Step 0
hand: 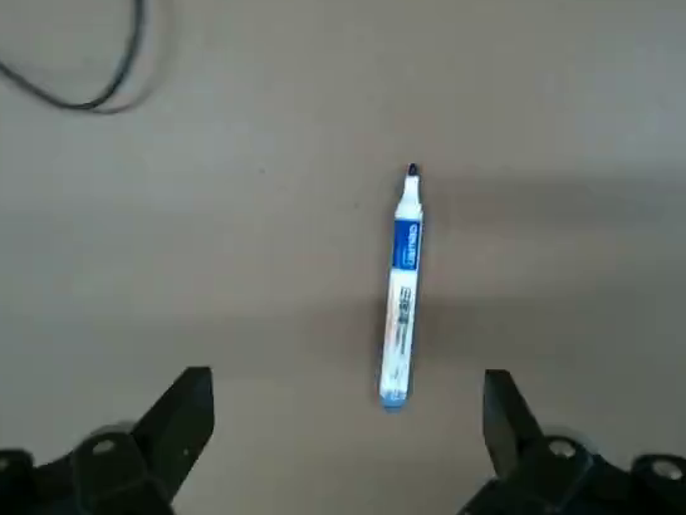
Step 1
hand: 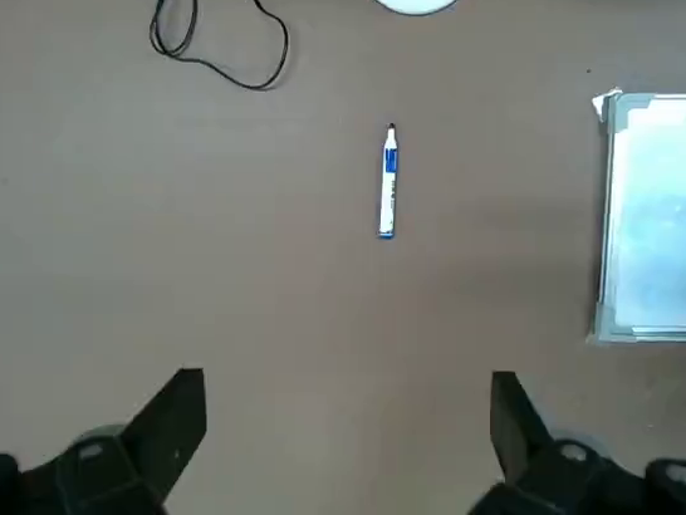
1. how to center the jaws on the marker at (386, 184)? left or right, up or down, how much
0.013 m right; 0.040 m up
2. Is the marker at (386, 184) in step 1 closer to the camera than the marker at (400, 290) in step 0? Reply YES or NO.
NO
